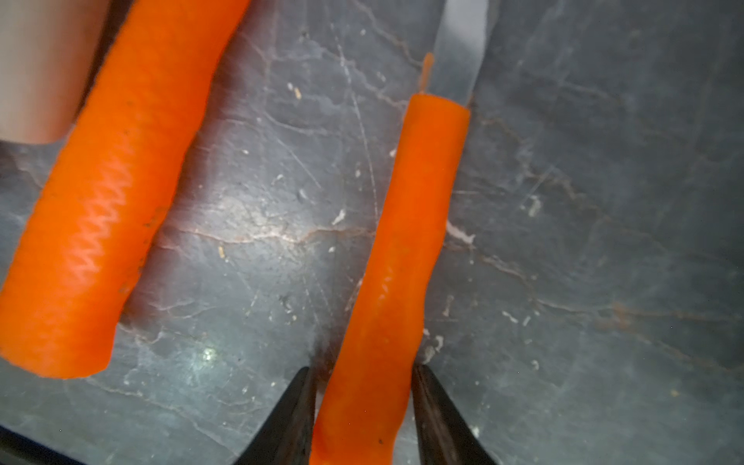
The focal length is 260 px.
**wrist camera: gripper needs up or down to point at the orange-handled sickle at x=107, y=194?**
Up

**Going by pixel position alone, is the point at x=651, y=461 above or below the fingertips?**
Below

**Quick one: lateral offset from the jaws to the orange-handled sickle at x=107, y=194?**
2.6 inches to the left

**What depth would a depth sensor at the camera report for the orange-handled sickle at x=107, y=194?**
2.5 inches

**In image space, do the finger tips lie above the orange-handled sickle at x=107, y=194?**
No

